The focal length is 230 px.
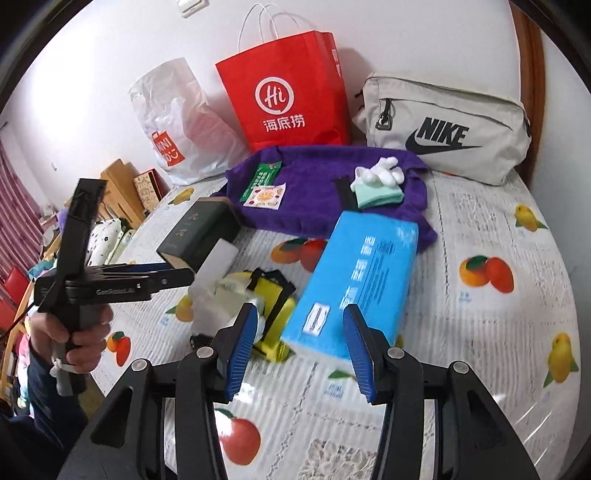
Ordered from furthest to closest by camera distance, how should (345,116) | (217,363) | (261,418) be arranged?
(345,116) > (261,418) > (217,363)

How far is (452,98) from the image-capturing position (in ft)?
0.855

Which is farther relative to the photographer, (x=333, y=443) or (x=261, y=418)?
(x=261, y=418)

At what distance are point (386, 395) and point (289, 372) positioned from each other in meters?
0.162

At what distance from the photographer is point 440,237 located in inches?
10.21

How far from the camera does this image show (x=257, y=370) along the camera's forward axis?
21.0 cm

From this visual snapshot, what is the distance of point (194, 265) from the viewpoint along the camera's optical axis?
0.284 metres

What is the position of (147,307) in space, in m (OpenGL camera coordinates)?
(-0.249, -0.092, -0.304)

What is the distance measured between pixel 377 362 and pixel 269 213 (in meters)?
0.271

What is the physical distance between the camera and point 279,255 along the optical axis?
0.309 metres

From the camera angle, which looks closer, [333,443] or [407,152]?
[333,443]

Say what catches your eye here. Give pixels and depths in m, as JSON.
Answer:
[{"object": "white Miniso bag", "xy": [177, 122], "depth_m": 0.384}, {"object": "white glove", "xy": [380, 172], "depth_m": 0.305}, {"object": "blue tissue pack", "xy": [362, 273], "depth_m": 0.190}, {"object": "fruit-print cloth", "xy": [480, 332], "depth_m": 0.171}, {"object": "purple towel", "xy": [317, 177], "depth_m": 0.407}, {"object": "mint cloth", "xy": [380, 193], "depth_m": 0.300}]

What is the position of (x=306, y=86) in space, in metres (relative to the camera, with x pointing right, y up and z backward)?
(0.012, 0.306, -0.343)

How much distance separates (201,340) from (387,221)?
23.8 cm

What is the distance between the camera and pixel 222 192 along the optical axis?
1.340 feet

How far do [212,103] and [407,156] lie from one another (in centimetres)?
54.3

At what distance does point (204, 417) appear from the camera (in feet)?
0.154

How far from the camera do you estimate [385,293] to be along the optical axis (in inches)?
6.79
